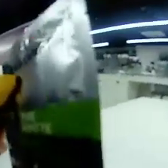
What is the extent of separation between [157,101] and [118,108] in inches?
13.60

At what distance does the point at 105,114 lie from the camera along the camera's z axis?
698 millimetres

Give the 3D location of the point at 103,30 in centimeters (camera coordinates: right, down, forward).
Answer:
(70.4, -188.4, 530.4)

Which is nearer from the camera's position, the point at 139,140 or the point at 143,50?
the point at 139,140

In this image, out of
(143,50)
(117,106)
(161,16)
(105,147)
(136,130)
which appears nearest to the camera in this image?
(105,147)

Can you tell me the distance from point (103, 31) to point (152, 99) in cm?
475.6

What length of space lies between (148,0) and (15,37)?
3.752 meters

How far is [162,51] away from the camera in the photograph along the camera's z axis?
14.823 feet

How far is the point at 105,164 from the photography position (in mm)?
317

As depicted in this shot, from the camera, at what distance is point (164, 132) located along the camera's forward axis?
18.51 inches

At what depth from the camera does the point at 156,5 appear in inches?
133.67

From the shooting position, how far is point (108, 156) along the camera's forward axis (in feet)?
1.155

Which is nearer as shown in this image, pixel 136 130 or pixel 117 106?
pixel 136 130

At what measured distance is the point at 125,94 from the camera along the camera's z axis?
8.900 ft

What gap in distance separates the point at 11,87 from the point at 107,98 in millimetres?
2916

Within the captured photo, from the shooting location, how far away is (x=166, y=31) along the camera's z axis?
4279 millimetres

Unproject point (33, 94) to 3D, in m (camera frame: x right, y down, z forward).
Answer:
(-0.034, 0.007, 0.103)
